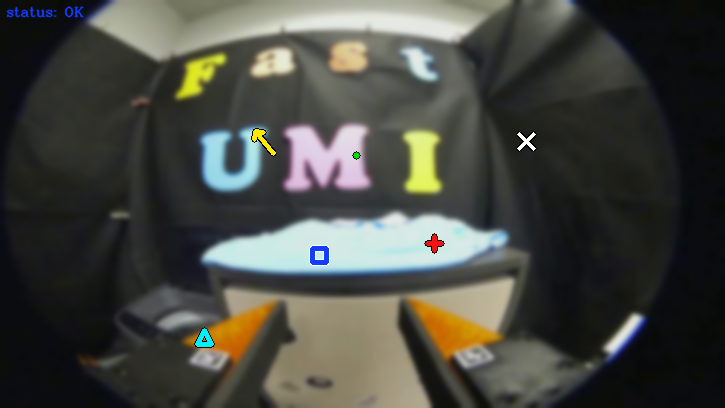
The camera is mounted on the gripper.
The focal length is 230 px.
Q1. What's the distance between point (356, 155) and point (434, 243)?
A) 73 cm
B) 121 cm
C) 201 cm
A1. A) 73 cm

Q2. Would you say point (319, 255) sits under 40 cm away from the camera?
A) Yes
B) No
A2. A) Yes

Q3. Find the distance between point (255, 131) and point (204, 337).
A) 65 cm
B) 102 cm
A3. B) 102 cm

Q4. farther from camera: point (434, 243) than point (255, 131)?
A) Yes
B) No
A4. B) No

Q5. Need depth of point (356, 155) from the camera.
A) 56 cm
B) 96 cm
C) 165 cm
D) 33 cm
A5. B) 96 cm

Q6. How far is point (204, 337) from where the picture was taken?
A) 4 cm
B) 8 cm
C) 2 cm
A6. B) 8 cm

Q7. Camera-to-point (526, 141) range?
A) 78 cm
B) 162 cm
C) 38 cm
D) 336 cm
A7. A) 78 cm

